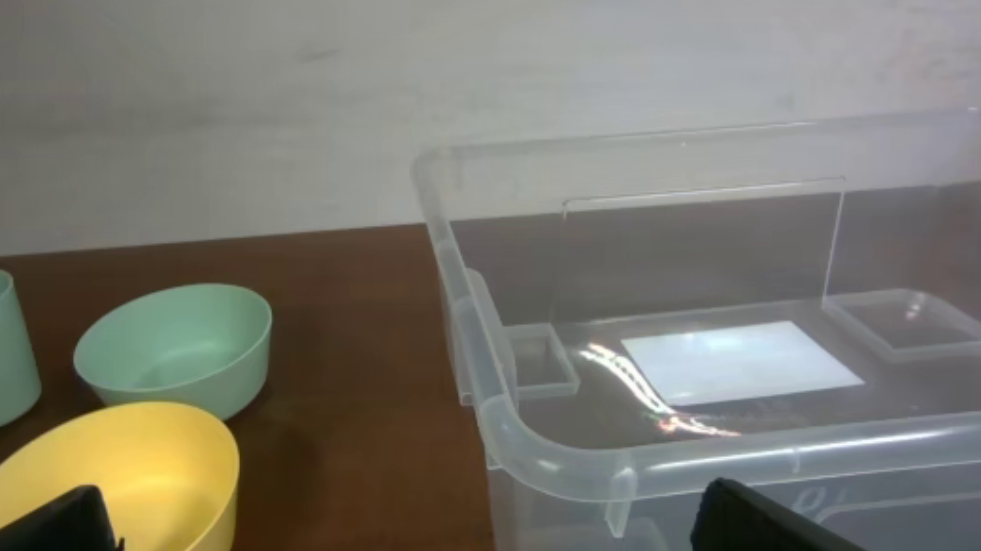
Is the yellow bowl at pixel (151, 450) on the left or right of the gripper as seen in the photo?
The yellow bowl at pixel (151, 450)? left.
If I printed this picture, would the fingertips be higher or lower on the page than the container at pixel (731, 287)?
The fingertips are lower in the picture.
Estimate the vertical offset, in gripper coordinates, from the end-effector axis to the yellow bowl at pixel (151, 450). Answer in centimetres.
Move 13.7 centimetres down.
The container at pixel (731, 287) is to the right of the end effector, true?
yes
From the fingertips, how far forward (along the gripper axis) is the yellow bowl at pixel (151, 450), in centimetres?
17.9 centimetres more.
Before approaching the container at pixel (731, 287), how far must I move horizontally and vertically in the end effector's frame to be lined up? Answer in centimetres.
Shift 22.8 centimetres right and 11.2 centimetres down.
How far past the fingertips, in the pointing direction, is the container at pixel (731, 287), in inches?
Approximately 12.8 inches.
